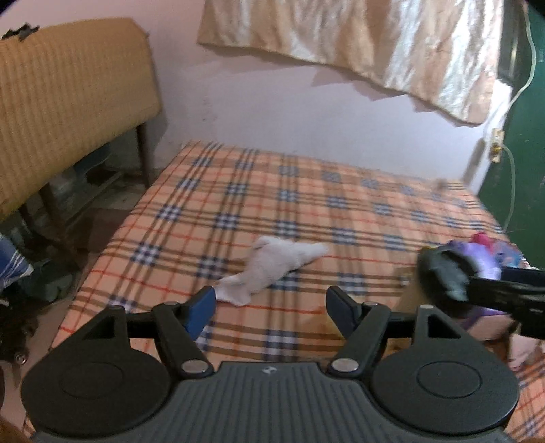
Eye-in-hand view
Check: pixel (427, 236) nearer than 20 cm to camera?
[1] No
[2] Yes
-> [1] No
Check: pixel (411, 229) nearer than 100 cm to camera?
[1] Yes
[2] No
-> [1] Yes
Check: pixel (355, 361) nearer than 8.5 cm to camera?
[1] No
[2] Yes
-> [2] Yes
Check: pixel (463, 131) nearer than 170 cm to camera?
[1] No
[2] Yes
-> [2] Yes
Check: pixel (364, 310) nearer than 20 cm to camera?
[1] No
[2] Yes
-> [2] Yes
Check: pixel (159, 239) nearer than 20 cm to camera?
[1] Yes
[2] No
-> [2] No
